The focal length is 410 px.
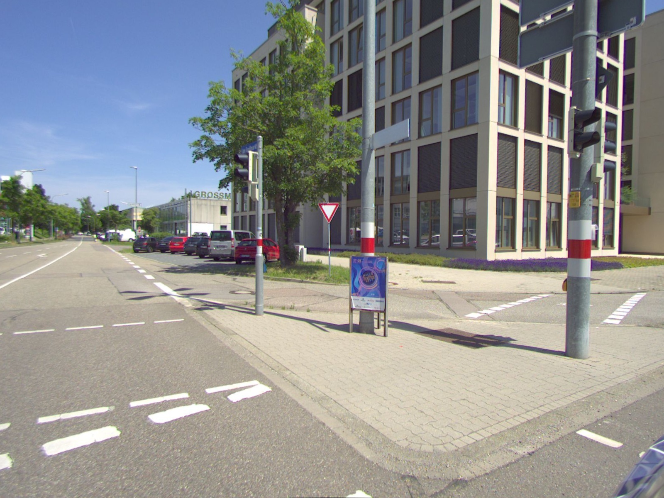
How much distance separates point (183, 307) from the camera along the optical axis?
30.3ft

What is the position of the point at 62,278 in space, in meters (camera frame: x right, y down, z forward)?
(-9.86, 1.02, 15.05)

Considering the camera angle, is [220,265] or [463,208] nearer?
[220,265]

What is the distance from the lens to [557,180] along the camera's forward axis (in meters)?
27.1

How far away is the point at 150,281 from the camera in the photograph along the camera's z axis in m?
14.5

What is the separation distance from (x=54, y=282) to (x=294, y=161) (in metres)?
9.45

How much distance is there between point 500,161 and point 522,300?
47.3ft

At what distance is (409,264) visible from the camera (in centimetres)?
2239

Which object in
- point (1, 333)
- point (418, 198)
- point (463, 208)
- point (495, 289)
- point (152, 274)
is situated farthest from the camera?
point (418, 198)

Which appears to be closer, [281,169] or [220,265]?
[281,169]

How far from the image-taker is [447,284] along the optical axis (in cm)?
1484

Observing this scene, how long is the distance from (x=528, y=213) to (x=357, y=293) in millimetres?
22549

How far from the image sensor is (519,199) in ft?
80.7

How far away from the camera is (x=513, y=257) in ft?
80.0

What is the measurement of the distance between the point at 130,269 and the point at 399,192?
18.0m

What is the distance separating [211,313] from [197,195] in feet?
223

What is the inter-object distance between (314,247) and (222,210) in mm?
44426

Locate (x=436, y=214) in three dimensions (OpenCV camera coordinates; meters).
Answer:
(6.83, -2.16, 26.91)

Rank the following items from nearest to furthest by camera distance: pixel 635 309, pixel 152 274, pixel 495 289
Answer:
1. pixel 635 309
2. pixel 495 289
3. pixel 152 274

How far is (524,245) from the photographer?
26993mm

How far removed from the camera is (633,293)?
534 inches

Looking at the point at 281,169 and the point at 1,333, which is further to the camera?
the point at 281,169

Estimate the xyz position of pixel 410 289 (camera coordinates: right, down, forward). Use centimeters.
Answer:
(264, 128, 1383)
